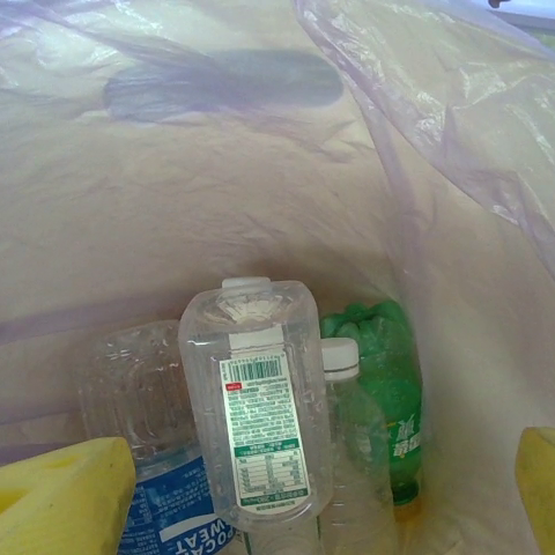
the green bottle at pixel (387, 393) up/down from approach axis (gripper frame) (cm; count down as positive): 12.3
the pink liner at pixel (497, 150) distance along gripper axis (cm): 6.2
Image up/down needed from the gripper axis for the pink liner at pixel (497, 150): up
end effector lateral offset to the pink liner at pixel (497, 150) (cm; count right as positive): 5.0
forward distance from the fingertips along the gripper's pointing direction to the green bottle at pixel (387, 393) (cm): 17.1
